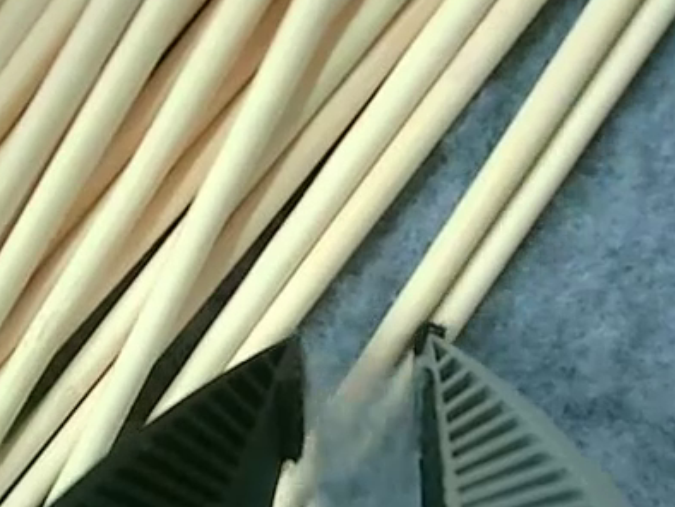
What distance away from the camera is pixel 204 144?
0.12 meters

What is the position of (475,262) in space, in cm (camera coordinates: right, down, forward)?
(2.2, 0.1, 12.1)

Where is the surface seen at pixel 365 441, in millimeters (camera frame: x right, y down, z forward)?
(5, 33, 136)

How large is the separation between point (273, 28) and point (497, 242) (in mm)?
46

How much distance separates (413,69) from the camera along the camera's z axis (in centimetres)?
10.7

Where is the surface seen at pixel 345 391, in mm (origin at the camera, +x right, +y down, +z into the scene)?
(1, 24, 133)

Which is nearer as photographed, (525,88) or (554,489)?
(554,489)

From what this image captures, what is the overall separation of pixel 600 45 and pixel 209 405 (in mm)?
73

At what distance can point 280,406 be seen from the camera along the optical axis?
0.386 feet

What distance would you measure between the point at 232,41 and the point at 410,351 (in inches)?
2.25

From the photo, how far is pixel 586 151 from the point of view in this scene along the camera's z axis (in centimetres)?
11.4

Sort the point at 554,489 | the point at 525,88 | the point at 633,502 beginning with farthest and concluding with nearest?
1. the point at 633,502
2. the point at 525,88
3. the point at 554,489

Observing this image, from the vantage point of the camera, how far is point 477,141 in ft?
0.38

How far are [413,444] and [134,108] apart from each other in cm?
7.3

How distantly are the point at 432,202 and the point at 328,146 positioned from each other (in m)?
0.02

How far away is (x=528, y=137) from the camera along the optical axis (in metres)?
0.11

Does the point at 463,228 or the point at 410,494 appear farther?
the point at 410,494

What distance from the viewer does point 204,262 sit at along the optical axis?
0.12 metres

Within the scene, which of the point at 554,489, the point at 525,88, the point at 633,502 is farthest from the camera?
the point at 633,502

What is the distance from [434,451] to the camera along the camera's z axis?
0.10 meters

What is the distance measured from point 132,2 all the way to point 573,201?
2.78 inches

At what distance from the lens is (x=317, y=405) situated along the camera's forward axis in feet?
0.44
